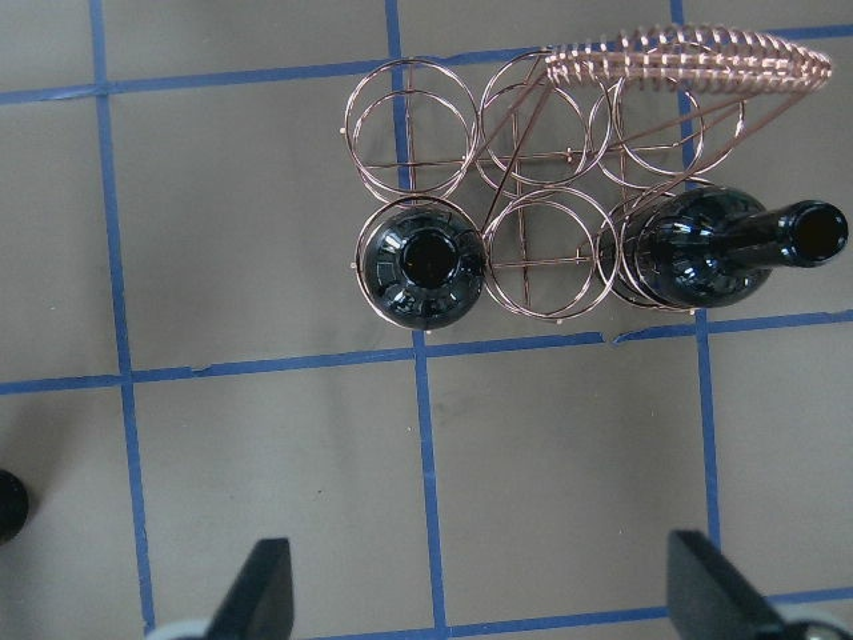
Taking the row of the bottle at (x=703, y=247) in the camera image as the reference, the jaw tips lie below it.
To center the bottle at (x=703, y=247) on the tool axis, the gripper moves 5.5 in to the right and 3.2 in up.
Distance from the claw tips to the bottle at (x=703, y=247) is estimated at 9.8 in.
